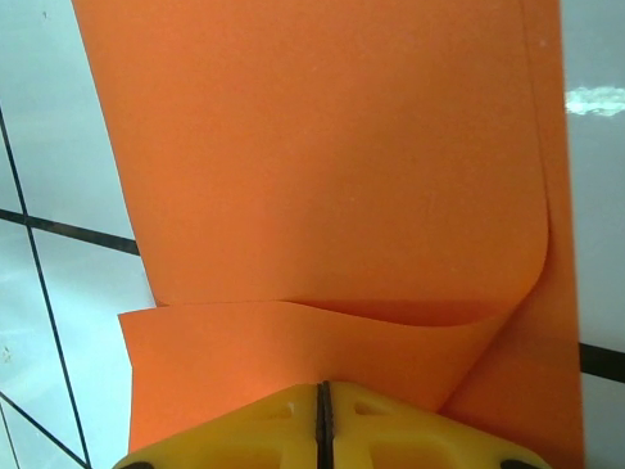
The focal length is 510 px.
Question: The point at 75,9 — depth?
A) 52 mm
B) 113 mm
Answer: B

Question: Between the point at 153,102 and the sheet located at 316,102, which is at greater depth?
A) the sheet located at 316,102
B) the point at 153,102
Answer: B

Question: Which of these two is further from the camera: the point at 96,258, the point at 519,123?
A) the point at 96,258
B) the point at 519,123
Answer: A

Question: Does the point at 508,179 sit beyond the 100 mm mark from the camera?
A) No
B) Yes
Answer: A

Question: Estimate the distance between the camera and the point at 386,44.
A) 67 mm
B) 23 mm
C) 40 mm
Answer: A

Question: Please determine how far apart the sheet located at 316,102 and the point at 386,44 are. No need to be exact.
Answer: 15 mm

